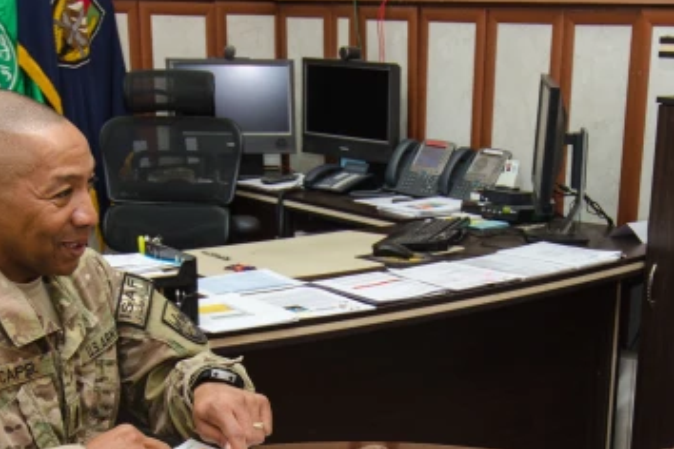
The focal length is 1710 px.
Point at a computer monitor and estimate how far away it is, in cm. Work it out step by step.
Position in the image: (547, 145)
Endpoints: (545, 215), (551, 77)
Apparent size = sqrt((551 - 545)^2 + (215 - 77)^2) = 138 px
Real size ≈ 34.8 cm
Distance from the camera = focal length * real size / apparent size = 1710 * 34.8 / 138 = 431.2 cm
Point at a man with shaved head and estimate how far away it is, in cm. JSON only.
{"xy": [2, 360], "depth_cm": 234.9}
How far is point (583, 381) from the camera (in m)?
4.394
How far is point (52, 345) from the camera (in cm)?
243.5
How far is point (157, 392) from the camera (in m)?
2.590
